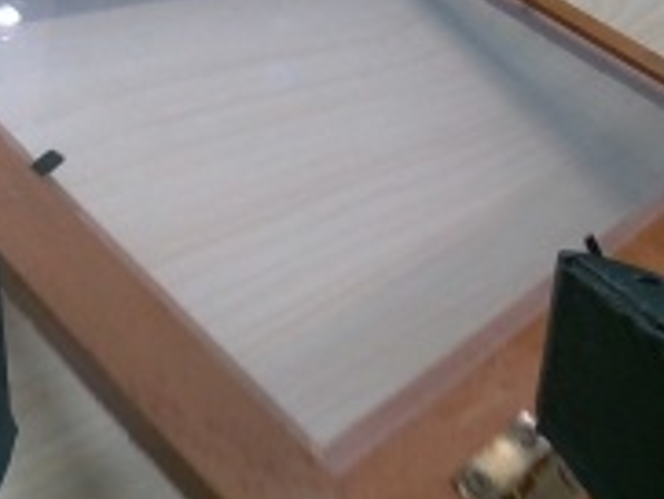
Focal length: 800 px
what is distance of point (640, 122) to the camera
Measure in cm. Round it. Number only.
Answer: 28
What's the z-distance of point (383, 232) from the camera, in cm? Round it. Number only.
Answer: 20
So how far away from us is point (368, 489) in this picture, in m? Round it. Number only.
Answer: 0.12
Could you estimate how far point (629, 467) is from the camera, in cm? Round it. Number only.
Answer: 9
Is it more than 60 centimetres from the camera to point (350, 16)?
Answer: no
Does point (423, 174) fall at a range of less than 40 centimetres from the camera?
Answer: yes
